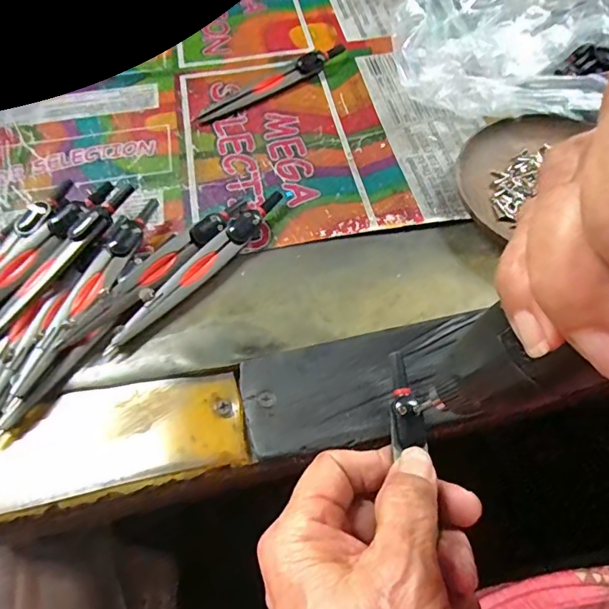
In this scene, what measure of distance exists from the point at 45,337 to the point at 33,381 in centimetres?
2.1

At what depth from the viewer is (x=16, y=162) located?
0.32 metres

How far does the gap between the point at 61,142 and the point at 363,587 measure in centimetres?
32.5

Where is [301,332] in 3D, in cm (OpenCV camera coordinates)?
(-0.2, 1.5, 24.6)

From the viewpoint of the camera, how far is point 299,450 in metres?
0.20

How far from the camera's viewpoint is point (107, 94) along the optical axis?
35.1 centimetres

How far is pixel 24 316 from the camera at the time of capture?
242 millimetres

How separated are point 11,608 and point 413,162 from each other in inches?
14.79

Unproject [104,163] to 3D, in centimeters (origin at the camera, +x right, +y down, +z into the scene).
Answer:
(-13.2, -9.3, 31.5)

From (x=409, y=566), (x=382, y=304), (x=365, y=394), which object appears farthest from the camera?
(x=382, y=304)

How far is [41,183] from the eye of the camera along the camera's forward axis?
0.30 metres

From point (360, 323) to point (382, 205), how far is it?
8.2 centimetres

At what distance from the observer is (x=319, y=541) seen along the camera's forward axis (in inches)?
6.48

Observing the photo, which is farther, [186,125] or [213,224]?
[186,125]

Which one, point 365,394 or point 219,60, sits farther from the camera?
point 219,60

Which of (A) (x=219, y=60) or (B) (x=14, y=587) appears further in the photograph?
(A) (x=219, y=60)

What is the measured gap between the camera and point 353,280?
26.5 centimetres

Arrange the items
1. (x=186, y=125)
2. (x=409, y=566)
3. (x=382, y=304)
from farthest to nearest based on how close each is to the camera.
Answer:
(x=186, y=125)
(x=382, y=304)
(x=409, y=566)

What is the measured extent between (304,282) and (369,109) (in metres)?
0.15

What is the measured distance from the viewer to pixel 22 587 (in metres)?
0.30

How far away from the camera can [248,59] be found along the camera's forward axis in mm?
376

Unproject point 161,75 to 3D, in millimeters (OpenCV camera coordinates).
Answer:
(-109, -175, 363)

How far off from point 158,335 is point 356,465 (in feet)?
0.39
